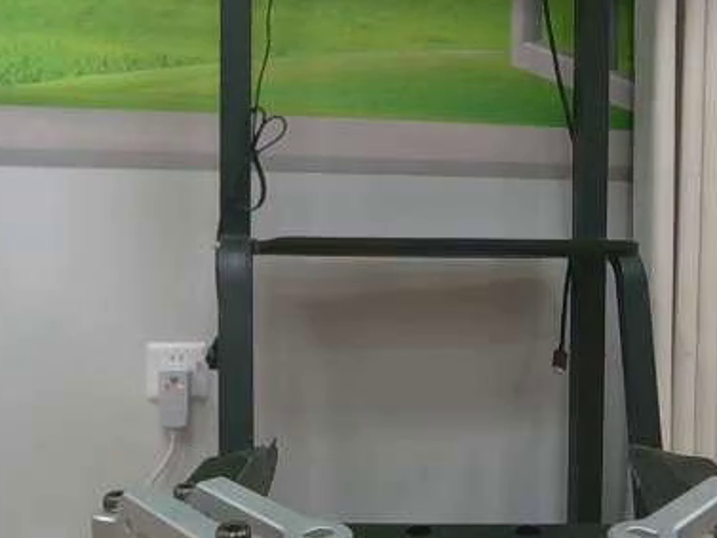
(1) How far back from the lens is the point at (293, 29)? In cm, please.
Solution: 114.6 centimeters
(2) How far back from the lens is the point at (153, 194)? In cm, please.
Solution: 112.6 centimeters
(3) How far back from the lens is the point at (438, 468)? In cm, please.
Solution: 119.5 centimeters
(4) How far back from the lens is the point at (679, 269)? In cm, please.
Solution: 108.7 centimeters
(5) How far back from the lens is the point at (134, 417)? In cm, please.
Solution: 112.7 centimeters
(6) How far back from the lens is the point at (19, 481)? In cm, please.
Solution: 110.9 centimeters
